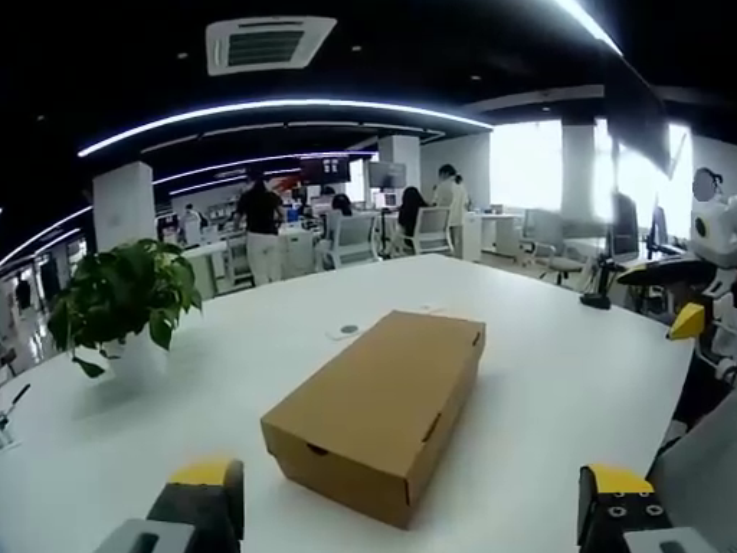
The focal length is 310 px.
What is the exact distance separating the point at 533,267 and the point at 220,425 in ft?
13.948

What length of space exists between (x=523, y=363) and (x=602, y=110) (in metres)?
4.713

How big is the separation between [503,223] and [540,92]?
222.9 centimetres

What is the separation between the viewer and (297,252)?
10.071ft

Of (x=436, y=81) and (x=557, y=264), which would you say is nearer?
(x=557, y=264)

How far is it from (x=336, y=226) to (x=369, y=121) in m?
3.405

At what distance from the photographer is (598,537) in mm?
38

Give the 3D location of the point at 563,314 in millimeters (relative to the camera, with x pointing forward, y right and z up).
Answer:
(644, 485, -81)

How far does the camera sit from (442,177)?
3.533 metres

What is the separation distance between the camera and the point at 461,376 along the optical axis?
0.301 metres

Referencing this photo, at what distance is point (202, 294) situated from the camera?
2.833 meters

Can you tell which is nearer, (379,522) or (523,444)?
(379,522)

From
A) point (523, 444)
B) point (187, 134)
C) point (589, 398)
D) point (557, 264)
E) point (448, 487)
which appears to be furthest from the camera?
point (187, 134)

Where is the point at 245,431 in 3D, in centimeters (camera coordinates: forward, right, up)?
(36.3, -18.2, -20.7)

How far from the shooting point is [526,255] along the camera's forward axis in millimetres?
4049

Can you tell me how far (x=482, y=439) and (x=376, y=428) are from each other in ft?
0.540

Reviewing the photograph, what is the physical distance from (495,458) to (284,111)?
16.734ft

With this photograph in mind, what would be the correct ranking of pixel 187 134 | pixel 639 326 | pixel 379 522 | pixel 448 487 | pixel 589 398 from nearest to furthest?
1. pixel 379 522
2. pixel 448 487
3. pixel 589 398
4. pixel 639 326
5. pixel 187 134

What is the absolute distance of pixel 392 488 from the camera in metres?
0.189

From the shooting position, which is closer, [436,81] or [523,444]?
[523,444]

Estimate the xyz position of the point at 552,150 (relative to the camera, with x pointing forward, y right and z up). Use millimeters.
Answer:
(3900, 2769, 2149)

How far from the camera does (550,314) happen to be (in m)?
0.652

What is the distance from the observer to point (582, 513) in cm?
5.8
